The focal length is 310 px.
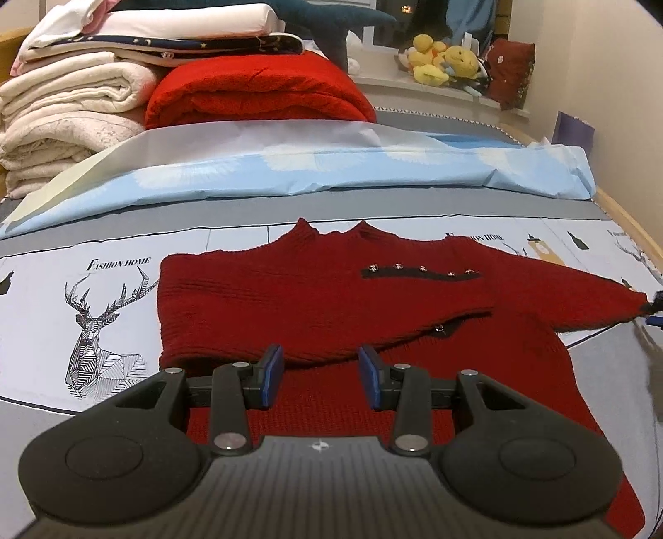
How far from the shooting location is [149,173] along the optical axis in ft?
1.88

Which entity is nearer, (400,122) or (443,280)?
(443,280)

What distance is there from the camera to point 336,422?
258mm

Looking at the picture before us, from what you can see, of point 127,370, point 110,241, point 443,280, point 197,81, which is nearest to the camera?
point 127,370

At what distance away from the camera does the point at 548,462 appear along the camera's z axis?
0.145 ft

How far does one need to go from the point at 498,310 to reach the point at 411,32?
81.35 inches

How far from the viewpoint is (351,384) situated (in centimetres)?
28.9

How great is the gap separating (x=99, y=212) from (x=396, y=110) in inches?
44.60

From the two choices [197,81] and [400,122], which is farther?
[400,122]

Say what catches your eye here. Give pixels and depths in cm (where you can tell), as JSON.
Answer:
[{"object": "bright red blanket", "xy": [257, 91], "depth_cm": 57.9}, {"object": "dark red knit sweater", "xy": [315, 299], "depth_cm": 36.2}, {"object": "printed bed cover", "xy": [50, 290]}, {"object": "light blue sheet", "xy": [332, 170], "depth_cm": 63.6}]

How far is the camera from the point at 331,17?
0.63 metres

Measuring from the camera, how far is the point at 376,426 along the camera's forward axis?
252 mm

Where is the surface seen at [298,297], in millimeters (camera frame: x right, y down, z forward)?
(-30, 23, 364)

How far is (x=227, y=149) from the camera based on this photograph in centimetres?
64.5

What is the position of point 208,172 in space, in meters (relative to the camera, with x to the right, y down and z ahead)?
(-0.245, -0.222, 0.593)

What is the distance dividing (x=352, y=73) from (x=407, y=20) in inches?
42.30

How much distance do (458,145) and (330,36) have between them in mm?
502

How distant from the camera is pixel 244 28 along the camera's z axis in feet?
1.80
